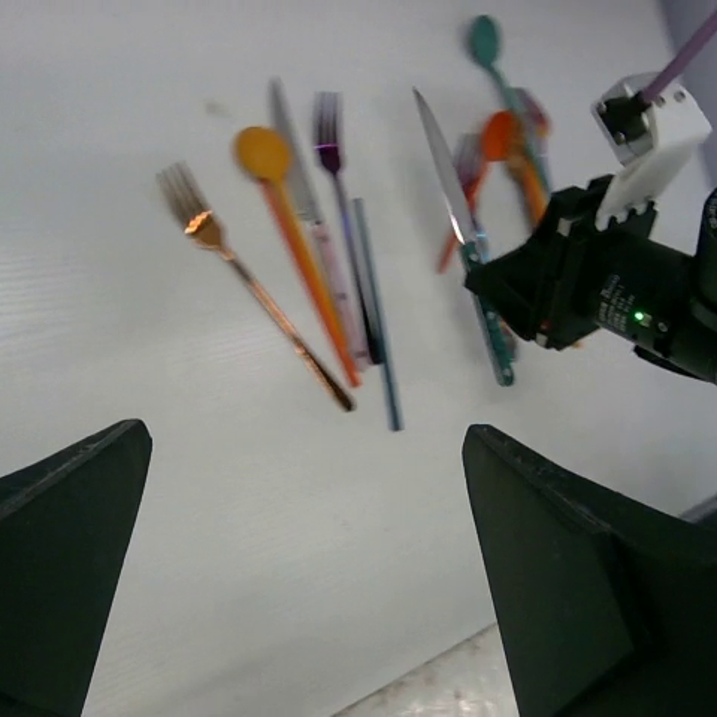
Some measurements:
Which way should the thin teal handle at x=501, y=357 slide to get farther from the centre of the photo, left or right? -> right
From the middle of the image, which direction, right or left, should a sideways sweep go so that it reaches the border having never met the thin teal handle? -> left
